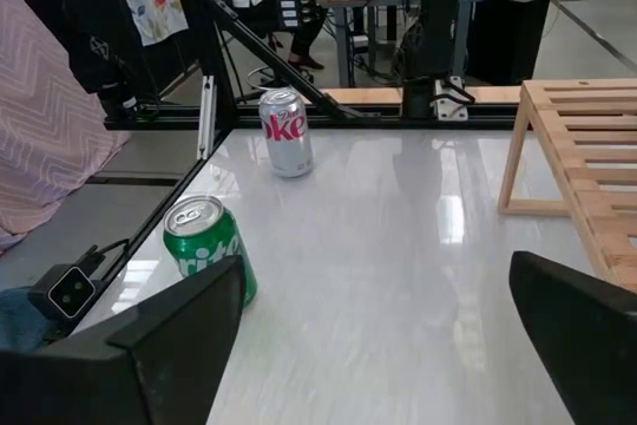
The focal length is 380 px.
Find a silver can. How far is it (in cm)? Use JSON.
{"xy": [282, 106], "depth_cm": 53.2}
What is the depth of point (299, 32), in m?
2.170
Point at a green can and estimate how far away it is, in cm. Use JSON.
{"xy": [201, 234], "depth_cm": 33.3}
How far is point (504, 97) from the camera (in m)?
0.774
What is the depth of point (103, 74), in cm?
71.6
